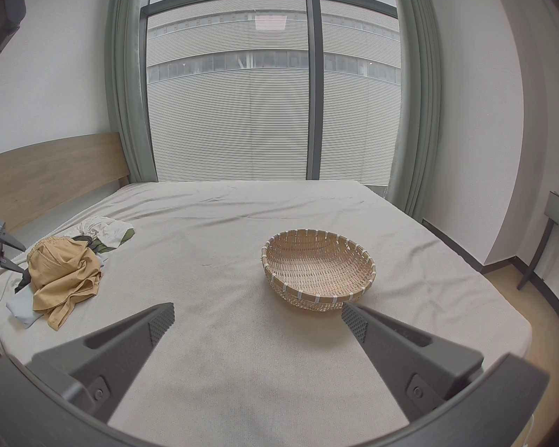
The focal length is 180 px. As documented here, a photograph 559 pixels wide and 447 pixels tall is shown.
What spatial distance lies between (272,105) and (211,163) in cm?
68.0

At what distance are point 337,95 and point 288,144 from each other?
54.5 cm

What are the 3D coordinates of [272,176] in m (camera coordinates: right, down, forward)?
(-0.053, -0.397, 1.505)

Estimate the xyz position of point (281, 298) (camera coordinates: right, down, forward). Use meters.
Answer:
(0.006, 0.173, 0.404)

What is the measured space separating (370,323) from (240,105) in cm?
152.4

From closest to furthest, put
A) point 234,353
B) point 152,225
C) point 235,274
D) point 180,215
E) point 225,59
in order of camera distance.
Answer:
point 234,353 < point 235,274 < point 152,225 < point 180,215 < point 225,59

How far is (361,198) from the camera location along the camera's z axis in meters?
1.076

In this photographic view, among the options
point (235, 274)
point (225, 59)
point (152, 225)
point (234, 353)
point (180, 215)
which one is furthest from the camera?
point (225, 59)

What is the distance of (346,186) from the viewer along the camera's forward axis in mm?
1286

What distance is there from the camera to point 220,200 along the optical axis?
941 mm

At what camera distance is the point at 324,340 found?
31.5cm

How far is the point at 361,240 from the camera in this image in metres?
0.642

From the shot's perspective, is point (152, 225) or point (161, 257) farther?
point (152, 225)

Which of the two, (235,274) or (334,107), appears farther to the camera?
(334,107)

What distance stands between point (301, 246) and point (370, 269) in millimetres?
218

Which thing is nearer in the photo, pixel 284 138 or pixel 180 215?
pixel 180 215

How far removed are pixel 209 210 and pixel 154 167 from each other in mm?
949

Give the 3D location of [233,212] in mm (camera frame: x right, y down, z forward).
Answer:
(-210, -53, 822)

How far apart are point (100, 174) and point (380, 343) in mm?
1641

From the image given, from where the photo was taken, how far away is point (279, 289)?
35.9 centimetres

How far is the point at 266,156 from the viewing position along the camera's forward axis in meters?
1.423

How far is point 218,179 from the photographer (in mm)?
1454

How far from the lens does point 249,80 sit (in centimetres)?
113.6
